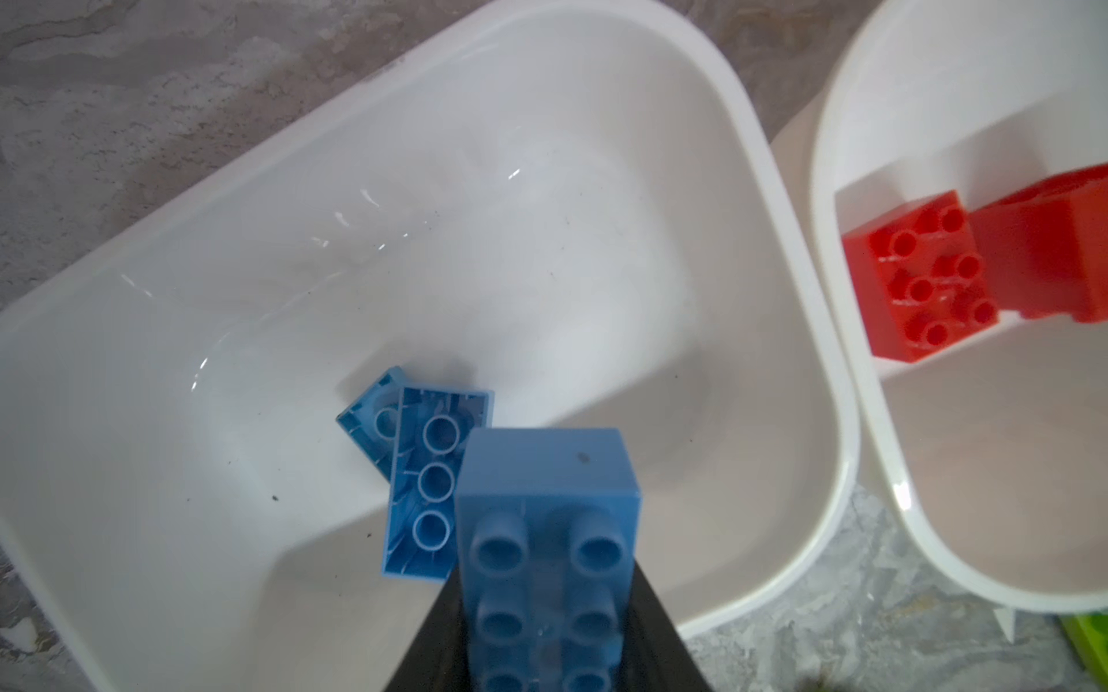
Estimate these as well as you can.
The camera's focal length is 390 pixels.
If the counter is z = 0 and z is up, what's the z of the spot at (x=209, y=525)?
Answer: It's 0.7 inches up.
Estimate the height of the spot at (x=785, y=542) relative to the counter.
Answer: It's 2.4 inches up.
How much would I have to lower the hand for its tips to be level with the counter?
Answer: The tips are 3.1 inches up.
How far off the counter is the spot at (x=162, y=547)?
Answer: Its height is 1.3 inches.
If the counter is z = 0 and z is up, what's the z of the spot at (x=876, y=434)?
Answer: It's 2.5 inches up.
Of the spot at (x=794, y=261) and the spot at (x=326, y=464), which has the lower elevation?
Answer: It's the spot at (x=326, y=464).
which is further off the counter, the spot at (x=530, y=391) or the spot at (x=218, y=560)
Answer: The spot at (x=218, y=560) is higher.
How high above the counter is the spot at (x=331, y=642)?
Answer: It's 0.7 inches up.
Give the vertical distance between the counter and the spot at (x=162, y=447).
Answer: Its height is 0.7 inches.
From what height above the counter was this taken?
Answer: The camera is at 6.5 inches.
